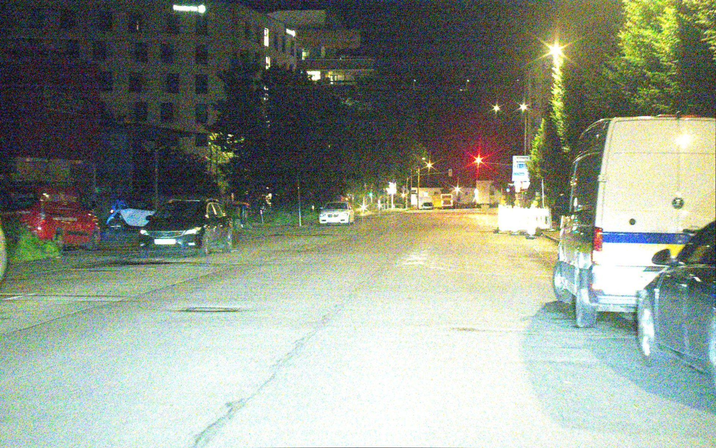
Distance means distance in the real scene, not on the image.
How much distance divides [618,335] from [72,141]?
39.3m

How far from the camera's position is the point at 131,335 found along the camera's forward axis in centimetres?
1420

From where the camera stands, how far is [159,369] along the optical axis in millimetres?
11519

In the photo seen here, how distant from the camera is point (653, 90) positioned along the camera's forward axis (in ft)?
102

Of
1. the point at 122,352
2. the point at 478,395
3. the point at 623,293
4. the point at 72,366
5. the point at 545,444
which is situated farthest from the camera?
the point at 623,293

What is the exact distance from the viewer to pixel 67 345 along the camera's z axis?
1322 cm

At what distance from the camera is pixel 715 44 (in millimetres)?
26968

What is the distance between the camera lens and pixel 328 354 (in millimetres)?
12638

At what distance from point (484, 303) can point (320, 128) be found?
59.9 m

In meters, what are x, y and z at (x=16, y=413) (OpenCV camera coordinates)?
(-2.41, 1.37, 9.06)

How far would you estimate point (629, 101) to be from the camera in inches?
1466

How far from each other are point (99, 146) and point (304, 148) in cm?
2610

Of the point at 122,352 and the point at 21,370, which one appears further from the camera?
the point at 122,352

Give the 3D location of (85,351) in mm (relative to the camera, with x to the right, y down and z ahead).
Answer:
(-2680, 1306, 12700)

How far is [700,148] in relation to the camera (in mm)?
14386

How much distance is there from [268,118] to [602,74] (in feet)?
127

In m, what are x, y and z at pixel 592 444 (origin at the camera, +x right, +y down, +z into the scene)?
(1.52, 1.44, 8.23)

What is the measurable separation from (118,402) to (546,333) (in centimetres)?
674

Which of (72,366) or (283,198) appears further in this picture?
(283,198)

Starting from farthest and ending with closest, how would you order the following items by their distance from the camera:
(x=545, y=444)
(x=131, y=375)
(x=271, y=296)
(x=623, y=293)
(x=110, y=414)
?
(x=271, y=296)
(x=623, y=293)
(x=131, y=375)
(x=110, y=414)
(x=545, y=444)

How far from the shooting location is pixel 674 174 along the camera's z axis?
567 inches

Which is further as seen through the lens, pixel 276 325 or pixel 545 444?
pixel 276 325

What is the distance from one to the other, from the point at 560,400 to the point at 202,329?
5877 mm
